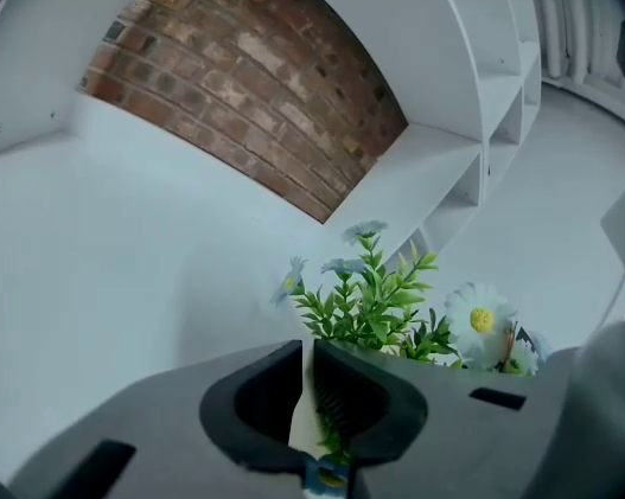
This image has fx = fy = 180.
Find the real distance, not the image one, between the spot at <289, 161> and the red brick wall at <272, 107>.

150 mm.

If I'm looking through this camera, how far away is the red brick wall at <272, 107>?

359 mm.

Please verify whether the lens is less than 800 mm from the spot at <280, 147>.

Yep.

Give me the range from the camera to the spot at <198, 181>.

320 mm.

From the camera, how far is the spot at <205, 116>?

311 mm.

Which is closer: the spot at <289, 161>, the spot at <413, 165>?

The spot at <413, 165>.

